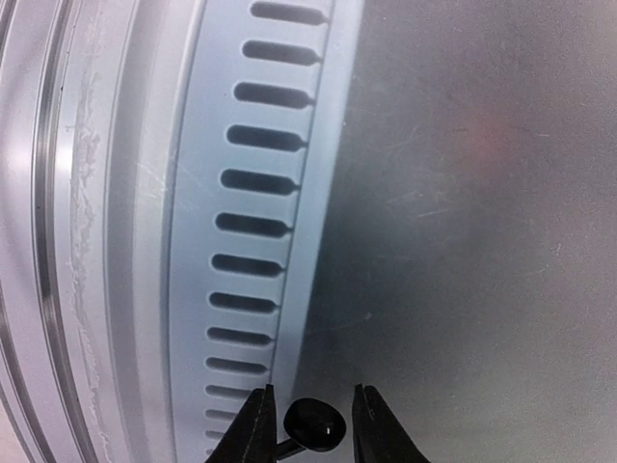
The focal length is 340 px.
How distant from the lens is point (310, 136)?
79 millimetres

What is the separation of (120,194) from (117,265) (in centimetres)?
2.0

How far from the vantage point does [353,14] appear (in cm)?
7.2

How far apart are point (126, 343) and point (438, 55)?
121 millimetres

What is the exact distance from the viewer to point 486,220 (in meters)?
0.09

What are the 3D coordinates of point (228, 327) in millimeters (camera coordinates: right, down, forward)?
(-23, 27, 91)

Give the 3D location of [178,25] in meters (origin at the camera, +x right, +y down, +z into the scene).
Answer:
(-0.033, -0.052, 0.070)

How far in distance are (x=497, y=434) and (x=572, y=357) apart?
0.04 meters

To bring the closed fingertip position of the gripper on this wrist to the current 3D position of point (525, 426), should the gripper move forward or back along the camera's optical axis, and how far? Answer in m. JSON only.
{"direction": "forward", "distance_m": 0.017}

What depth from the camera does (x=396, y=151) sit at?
0.266 ft

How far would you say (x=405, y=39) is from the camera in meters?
0.07

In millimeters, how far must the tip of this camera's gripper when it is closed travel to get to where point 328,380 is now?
8

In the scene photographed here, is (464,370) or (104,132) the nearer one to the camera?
(104,132)

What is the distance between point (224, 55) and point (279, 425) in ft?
0.36

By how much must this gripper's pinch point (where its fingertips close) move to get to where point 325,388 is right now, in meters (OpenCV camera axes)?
(0.004, -0.003, 0.003)

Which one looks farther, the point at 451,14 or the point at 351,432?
the point at 351,432

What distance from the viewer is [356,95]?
77 mm

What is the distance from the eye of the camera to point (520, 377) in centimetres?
10.3

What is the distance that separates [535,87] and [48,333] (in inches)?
6.86

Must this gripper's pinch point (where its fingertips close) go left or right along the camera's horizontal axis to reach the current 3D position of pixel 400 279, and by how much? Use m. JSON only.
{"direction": "right", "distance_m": 0.023}

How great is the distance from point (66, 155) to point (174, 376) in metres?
0.07

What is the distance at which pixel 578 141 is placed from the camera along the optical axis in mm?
82

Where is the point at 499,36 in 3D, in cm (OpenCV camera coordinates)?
(5.3, -5.5, 7.4)

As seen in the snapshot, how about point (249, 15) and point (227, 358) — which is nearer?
point (249, 15)

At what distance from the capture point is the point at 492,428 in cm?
10.9
